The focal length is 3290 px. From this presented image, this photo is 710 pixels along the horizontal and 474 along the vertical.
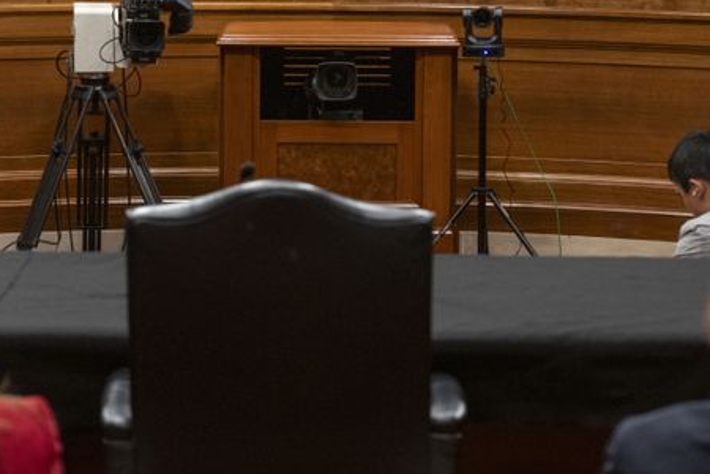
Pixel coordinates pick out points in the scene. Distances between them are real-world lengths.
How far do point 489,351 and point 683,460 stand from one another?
59.0 inches

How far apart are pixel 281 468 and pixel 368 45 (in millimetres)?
6312

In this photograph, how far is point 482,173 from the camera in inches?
463

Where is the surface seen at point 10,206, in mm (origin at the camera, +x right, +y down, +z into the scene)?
(-1312, -117, 12491)

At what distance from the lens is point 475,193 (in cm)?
1199

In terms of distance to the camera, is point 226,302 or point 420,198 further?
point 420,198

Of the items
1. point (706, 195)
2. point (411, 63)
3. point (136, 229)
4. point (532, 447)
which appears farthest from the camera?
point (411, 63)

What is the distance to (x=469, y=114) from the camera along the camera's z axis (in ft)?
41.1

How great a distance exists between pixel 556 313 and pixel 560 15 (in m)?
6.74

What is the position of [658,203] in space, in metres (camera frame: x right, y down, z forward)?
(1.15, -0.13, 12.45)

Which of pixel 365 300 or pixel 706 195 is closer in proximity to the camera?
pixel 365 300

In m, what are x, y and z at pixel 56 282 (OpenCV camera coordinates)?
(-0.55, 0.08, 6.03)

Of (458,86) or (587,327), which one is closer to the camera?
(587,327)

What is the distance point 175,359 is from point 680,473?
1.21 metres

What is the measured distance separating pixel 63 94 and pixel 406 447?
7.53 m

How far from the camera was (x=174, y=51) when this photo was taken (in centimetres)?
1245

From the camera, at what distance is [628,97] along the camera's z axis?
12.5 metres

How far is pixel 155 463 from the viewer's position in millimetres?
5047

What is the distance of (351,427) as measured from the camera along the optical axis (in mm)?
5020

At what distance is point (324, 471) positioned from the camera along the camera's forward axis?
5051 millimetres

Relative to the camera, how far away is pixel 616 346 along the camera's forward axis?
17.9 ft

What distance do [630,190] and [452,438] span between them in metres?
7.48

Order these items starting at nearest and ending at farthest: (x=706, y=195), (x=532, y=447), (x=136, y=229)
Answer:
(x=136, y=229)
(x=532, y=447)
(x=706, y=195)
